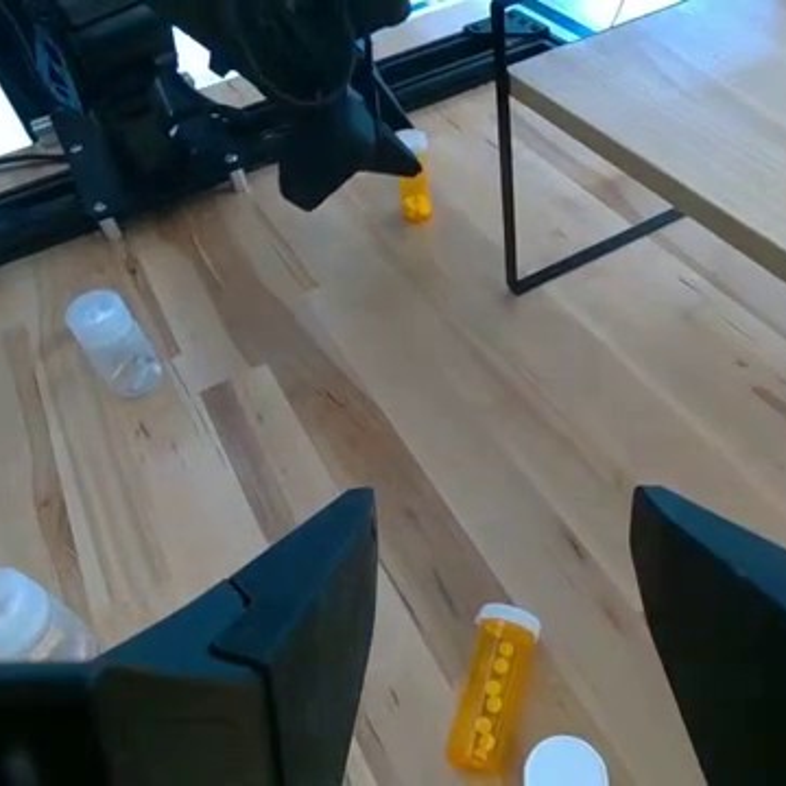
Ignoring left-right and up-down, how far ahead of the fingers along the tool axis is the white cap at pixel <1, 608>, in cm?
13.6 centimeters forward.
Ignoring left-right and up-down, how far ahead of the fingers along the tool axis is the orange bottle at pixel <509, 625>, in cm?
14.8 centimeters forward.
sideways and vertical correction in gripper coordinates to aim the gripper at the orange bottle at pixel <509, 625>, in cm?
It's 1.4 centimeters to the right and 13.9 centimeters down in the gripper's frame.
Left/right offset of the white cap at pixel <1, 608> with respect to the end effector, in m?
Something like 0.190 meters to the left.
